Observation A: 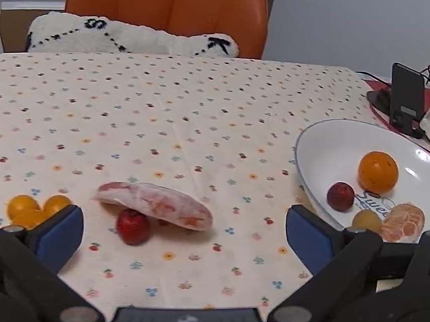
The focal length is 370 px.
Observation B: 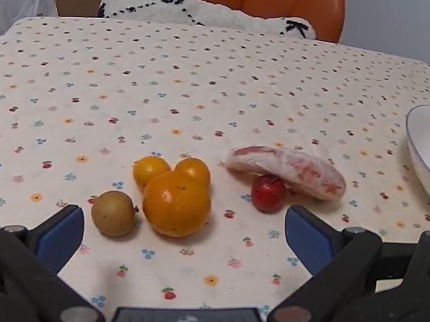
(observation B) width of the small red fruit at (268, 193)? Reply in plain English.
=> The small red fruit at (268, 193) is approximately 2.5 cm in width.
